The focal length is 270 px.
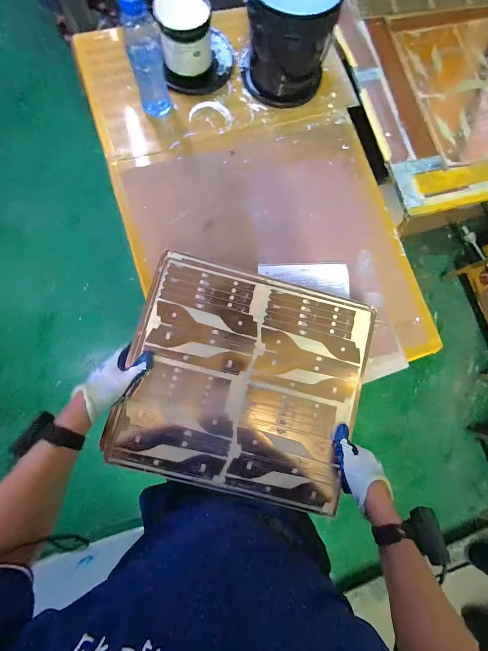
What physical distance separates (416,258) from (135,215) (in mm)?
1665

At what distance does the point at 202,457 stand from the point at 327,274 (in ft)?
1.596

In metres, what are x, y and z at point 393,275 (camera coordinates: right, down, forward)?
(0.355, -0.119, 0.645)

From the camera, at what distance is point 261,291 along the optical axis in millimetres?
551

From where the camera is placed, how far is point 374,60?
2.439 feet

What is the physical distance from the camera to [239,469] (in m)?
0.505

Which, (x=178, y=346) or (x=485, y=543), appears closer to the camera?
(x=178, y=346)

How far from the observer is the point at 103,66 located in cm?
72.1

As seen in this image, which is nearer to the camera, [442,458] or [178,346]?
[178,346]

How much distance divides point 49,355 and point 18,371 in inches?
5.77

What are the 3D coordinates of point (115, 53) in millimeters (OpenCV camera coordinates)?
(-355, -751, 750)

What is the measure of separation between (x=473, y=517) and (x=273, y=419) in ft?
6.001

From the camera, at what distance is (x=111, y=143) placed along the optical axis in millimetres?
652

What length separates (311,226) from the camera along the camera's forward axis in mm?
662

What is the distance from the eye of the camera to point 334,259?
2.192ft

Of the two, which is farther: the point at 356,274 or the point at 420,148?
the point at 420,148

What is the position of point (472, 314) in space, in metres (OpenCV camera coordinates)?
(1.259, -0.060, 1.496)

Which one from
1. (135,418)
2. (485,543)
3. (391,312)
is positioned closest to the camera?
(135,418)

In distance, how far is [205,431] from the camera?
0.515 m

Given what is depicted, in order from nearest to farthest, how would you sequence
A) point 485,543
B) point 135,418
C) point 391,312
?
point 135,418 < point 391,312 < point 485,543

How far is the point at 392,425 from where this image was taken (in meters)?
1.443

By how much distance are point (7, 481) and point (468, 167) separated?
3.736 ft

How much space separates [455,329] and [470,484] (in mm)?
883
